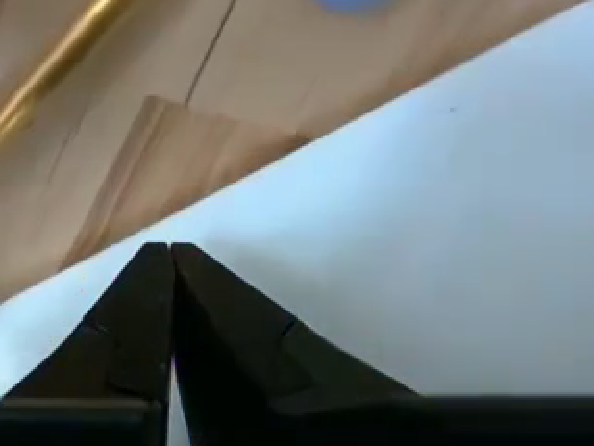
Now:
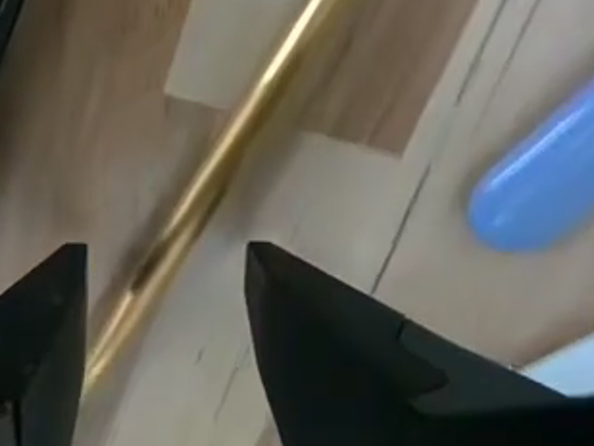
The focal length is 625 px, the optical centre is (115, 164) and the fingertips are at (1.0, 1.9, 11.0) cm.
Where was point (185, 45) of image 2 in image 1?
out of view
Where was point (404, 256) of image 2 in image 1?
[242, 20]
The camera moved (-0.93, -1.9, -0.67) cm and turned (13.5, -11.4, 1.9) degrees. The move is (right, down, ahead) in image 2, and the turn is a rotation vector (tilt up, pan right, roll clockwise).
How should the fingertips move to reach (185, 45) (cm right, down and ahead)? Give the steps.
Same point in image 1: out of view, so can't triangulate
Estimated depth ≈ 10.0 cm
Right of the camera = (x − centre x) × depth ÷ focal length = (185 − 115) × 10.0 ÷ 625 = 1.1 cm
Down from the camera = (y − centre y) × depth ÷ focal length = (45 − 164) × 10.0 ÷ 625 = -1.9 cm
Offset = (right, down, depth) − fingertips = (1.1, -1.9, 10.0) − (1.0, 1.9, 11.0) = (0.1, -3.8, -1.0) cm
Is that point where the fingertips would close? no
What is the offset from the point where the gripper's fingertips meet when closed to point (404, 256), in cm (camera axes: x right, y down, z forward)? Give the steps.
Same point in image 1: (242, 20)
Lens distortion: small
Without the rotation = (242, 20) rotated by (-13.5, 11.4, -1.9) degrees = (371, 160)
Parallax in y = 160 − 256 = -96 px
Pixels from centre = 160 − 164 = -4 px
Depth = (focal length × move down − pixels from centre × move ahead) ÷ parallax = (625 × (-1.9) − (-4) × (-0.67)) ÷ (-96) = (-1187.5 − 2.68) ÷ (-96) = -1190.18 ÷ (-96) = 12.4 cm
Right of the camera = (x − centre x) × depth ÷ focal length = (404 − 115) × 12.4 ÷ 625 = 5.7 cm
Down from the camera = (y − centre y) × depth ÷ focal length = (256 − 164) × 12.4 ÷ 625 = 1.8 cm
Offset = (right, down, depth) − fingertips = (5.7, 1.8, 12.4) − (1.0, 1.9, 11.0) = (4.7, -0.1, 1.4) cm
Is that point where the fingertips would close? maybe
